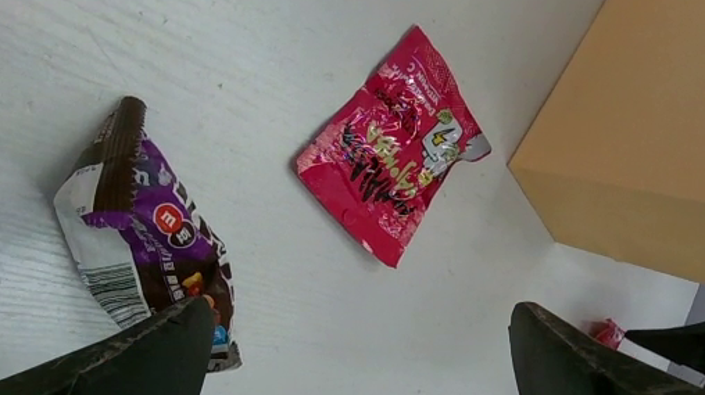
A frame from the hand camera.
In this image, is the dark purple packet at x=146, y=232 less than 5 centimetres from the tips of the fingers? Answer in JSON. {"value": false}
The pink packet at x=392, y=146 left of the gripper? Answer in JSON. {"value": false}
